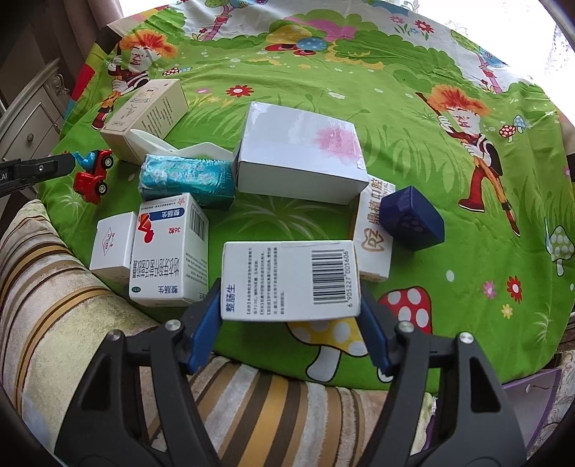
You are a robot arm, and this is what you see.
In this picture, how far from the camera is the teal wrapped packet @ (x=186, y=179)? Tell me briefly.
The z-distance from the camera to the teal wrapped packet @ (x=186, y=179) is 5.3 inches.

Depth order question: does the striped cushion @ (x=251, y=402) come after the pink blot @ (x=340, y=142) going away from the camera? (Y/N)
N

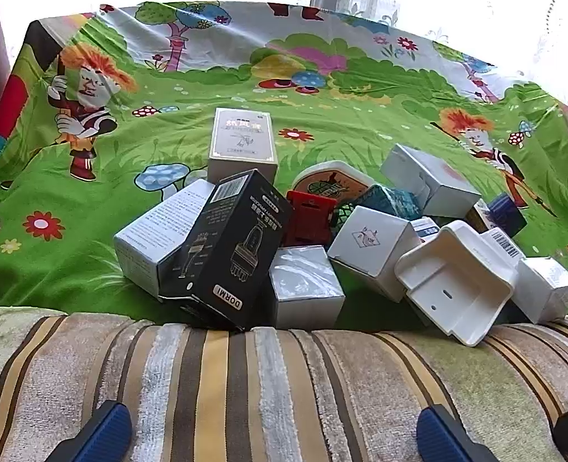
In this picture, how far from the camera is the point at (x=502, y=99)? Tell me briefly.
The z-distance from the camera to the point at (x=502, y=99) is 21.9 inches.

Depth order question: does the point at (x=348, y=240) come after the black DORMI box @ (x=224, y=249) going away from the camera? (Y/N)
Y

